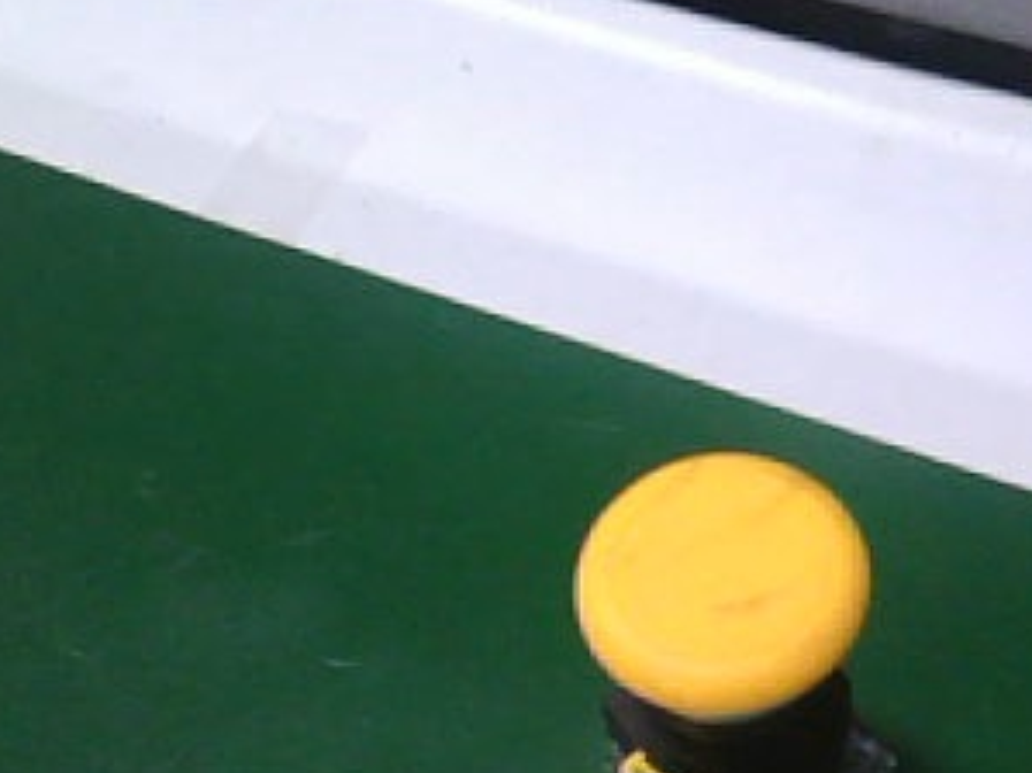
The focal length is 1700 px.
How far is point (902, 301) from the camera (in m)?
0.41
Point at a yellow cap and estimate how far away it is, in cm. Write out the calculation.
Position in the image: (719, 591)
Opposite edges: (578, 586), (868, 586)
Span in pixels = 868 - 578 = 290 px
True span ~ 3.5 cm
Distance = focal length * true span / span in pixels = 1700 * 3.5 / 290 = 20.5 cm
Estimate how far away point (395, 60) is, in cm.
47.0
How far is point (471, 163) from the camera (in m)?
0.45
